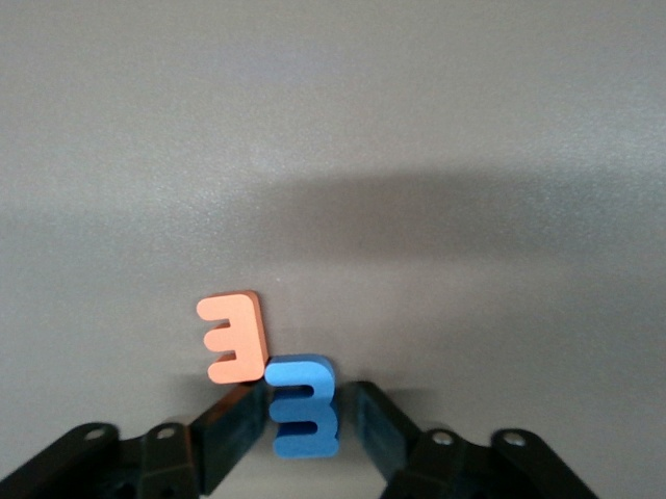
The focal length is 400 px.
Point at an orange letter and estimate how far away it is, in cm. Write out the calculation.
Location: (239, 337)
Opposite edges: (225, 293), (241, 382)
Apparent size = √((241 − 225)² + (382 − 293)²) = 90 px
True size ≈ 3.3 cm
Distance = focal length × true size ÷ apparent size = 400 × 3.3 ÷ 90 = 14.7 cm
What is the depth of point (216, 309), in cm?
14.2
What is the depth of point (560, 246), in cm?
13.8
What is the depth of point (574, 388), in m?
0.144
